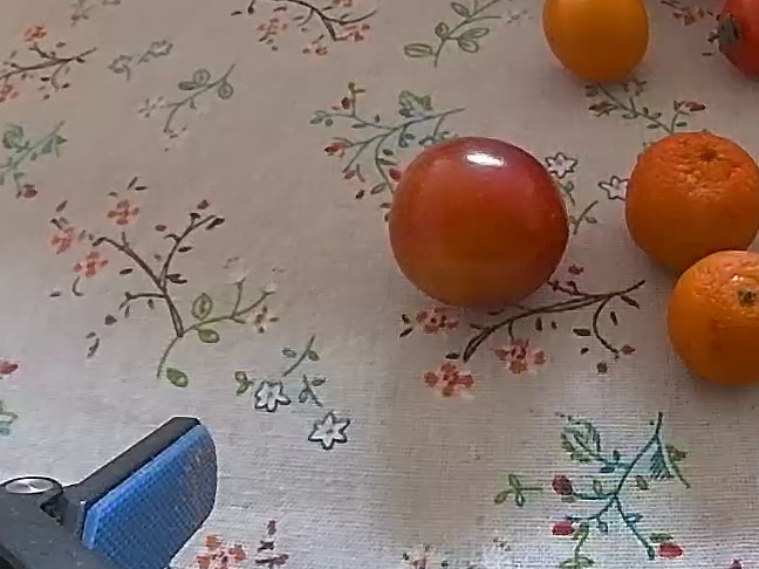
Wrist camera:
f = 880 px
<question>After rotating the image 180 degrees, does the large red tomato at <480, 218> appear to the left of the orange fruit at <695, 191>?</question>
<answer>No.</answer>
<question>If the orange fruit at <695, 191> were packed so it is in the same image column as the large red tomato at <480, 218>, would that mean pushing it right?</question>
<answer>No.</answer>
